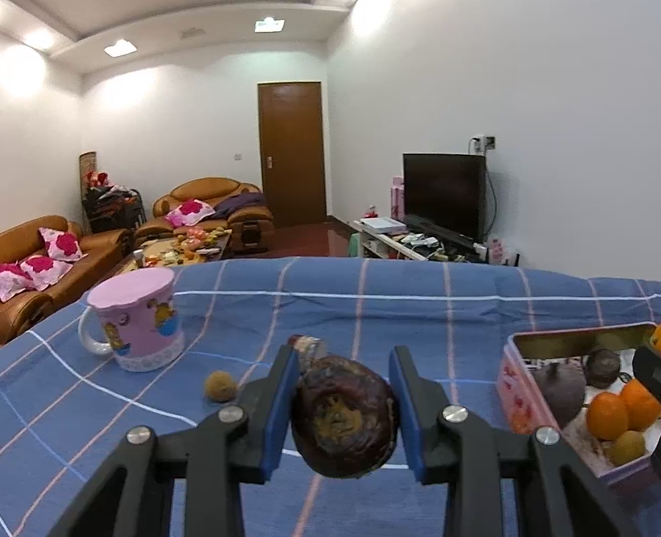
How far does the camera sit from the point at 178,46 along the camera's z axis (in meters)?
3.163

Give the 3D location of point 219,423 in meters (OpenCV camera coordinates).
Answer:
(-0.028, 0.039, 0.069)

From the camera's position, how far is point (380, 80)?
251.3 centimetres

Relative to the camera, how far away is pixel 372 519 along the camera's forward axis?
135 millimetres

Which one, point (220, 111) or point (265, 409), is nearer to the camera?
point (265, 409)

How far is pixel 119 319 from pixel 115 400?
7.7 centimetres

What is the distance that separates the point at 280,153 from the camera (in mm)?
4149

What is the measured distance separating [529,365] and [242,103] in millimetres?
4471

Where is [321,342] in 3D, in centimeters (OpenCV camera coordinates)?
(-0.8, 6.5, 27.4)

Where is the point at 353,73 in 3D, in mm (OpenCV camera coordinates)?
(240, -2199, 3061)

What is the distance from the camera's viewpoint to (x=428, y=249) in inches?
65.83

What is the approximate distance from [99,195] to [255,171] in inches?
85.03

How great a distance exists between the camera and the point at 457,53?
1.472 metres

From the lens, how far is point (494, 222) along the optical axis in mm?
1515

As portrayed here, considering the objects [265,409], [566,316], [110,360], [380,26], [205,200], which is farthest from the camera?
[205,200]

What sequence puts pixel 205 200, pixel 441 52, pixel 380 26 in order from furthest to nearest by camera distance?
1. pixel 205 200
2. pixel 380 26
3. pixel 441 52

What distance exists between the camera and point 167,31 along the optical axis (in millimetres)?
2638

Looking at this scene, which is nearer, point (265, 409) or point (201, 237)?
point (265, 409)

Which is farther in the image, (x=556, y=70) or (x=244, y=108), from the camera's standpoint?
(x=244, y=108)

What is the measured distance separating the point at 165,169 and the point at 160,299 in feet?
13.950

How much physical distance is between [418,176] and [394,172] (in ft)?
2.329

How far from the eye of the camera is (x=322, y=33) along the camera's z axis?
3486 millimetres

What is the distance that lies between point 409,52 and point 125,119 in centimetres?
373.4
